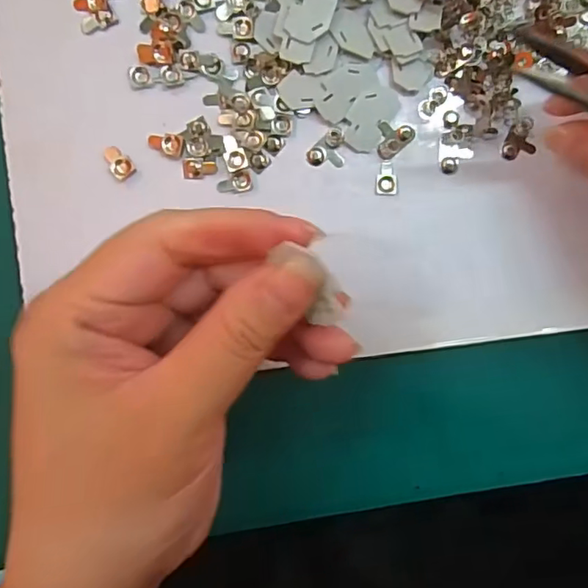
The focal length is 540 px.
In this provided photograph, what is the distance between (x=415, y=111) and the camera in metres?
0.205

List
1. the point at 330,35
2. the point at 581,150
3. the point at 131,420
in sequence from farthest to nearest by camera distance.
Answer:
1. the point at 330,35
2. the point at 581,150
3. the point at 131,420

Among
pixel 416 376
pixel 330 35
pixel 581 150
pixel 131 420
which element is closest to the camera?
pixel 131 420

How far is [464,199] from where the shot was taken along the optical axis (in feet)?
0.687

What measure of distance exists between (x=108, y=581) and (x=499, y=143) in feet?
0.630

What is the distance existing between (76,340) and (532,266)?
0.541 ft

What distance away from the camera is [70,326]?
155mm

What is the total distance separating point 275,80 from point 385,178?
0.185 ft

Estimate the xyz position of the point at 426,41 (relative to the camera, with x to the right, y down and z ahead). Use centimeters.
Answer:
(5.1, -9.7, 19.7)

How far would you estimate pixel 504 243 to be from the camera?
0.210m

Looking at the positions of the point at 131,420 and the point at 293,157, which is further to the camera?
the point at 293,157

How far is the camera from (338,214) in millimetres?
213

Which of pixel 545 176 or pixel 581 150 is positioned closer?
pixel 581 150

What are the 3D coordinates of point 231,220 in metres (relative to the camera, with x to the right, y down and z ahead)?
(-0.017, -0.021, 0.155)

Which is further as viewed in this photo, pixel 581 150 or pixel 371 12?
pixel 371 12

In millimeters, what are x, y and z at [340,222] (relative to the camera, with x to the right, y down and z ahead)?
(19, -29, 213)

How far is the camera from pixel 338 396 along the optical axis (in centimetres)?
24.5

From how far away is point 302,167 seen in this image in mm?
211

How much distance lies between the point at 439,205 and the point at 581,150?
0.057 meters

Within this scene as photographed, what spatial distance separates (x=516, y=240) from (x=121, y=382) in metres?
0.153

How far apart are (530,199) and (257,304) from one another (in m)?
0.126

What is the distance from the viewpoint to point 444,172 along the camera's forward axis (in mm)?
209

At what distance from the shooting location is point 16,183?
21.5cm
